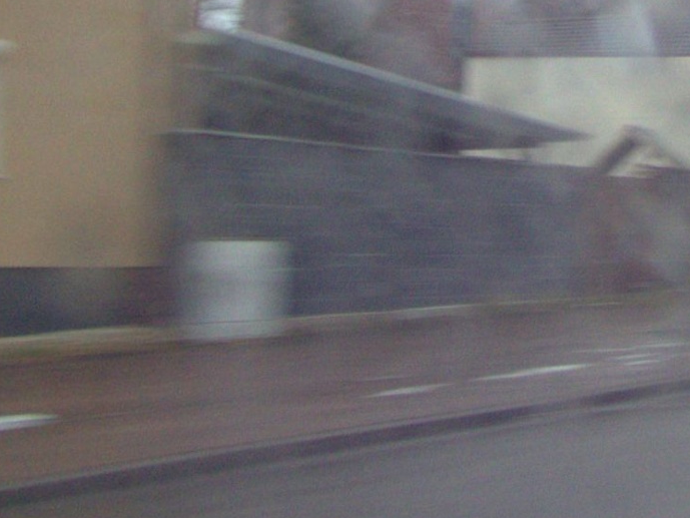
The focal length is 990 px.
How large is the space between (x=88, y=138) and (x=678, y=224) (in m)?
8.83

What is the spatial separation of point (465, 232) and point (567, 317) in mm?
1867

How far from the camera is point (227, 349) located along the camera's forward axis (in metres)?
9.55

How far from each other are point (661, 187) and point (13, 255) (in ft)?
29.7

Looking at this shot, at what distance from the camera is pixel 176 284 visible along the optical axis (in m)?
10.6

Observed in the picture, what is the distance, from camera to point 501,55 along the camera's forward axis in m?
29.2

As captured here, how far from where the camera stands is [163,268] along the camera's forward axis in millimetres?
10890

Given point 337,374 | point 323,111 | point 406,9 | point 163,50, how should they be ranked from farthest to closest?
point 406,9
point 323,111
point 163,50
point 337,374

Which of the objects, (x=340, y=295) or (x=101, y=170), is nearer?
(x=101, y=170)

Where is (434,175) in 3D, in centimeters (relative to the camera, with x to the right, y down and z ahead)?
(113, -98, 1224)

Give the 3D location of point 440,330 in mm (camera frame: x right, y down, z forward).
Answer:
(1027, 720, 10410)

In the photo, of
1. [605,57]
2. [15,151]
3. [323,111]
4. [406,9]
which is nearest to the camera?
[15,151]

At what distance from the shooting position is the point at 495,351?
9.23 meters

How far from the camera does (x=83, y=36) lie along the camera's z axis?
1066 cm

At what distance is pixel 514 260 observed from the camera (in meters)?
13.1

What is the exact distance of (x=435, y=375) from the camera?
810 cm

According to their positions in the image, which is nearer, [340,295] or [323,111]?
[340,295]

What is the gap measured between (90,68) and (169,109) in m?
0.90

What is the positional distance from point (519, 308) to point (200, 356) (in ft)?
16.3

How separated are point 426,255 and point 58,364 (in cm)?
485

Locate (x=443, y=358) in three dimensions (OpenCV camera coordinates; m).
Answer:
(0.89, 0.86, 8.87)

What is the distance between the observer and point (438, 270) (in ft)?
40.6

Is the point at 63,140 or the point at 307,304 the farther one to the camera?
the point at 307,304
